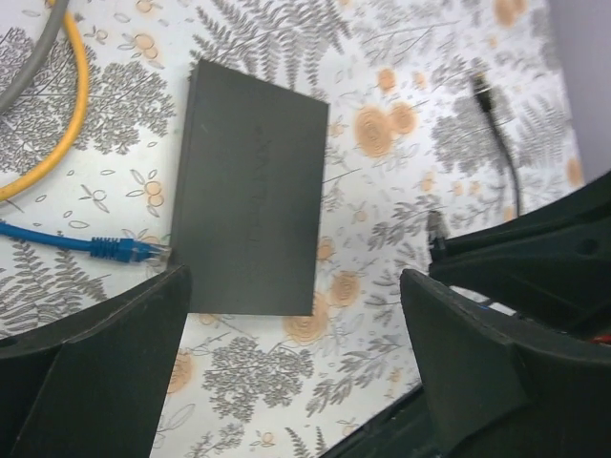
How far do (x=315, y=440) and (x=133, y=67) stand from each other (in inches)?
11.70

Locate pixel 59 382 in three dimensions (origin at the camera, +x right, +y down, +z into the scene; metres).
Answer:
(-0.045, 0.028, 0.070)

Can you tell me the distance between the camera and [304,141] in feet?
0.885

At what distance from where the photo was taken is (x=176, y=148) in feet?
0.813

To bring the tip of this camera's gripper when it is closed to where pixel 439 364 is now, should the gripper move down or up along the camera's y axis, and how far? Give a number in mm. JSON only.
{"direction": "down", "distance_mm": 21}

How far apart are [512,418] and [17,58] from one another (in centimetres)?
27.5

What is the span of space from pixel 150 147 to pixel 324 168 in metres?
0.120

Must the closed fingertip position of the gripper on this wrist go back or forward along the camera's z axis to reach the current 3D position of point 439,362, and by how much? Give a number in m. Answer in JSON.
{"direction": "back", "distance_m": 0.040}

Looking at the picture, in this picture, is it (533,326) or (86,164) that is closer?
(533,326)

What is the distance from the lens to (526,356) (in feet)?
0.224

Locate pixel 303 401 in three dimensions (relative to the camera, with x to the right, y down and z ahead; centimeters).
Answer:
(0.4, 12.9, 28.6)

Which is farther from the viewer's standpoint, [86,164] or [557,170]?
[557,170]

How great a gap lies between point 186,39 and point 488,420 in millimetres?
273

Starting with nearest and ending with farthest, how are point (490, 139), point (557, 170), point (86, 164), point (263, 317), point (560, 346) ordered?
1. point (560, 346)
2. point (86, 164)
3. point (263, 317)
4. point (490, 139)
5. point (557, 170)

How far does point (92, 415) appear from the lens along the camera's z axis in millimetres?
81

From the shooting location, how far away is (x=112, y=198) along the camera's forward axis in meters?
0.227

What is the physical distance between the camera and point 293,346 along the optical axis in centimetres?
28.4

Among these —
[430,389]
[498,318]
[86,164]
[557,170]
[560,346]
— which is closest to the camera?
[560,346]

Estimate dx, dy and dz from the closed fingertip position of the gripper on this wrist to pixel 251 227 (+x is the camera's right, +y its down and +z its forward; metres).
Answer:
(-0.029, -0.021, 0.097)

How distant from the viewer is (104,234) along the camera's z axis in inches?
8.82

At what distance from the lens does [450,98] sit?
39.1 centimetres

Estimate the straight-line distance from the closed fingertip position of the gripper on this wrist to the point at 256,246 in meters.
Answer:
0.101

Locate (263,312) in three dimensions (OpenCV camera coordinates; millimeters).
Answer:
(-22, 53, 247)

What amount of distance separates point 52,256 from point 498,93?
0.473 m

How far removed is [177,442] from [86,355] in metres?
0.196

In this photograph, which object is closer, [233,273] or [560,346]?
[560,346]

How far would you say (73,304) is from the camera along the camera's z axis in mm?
214
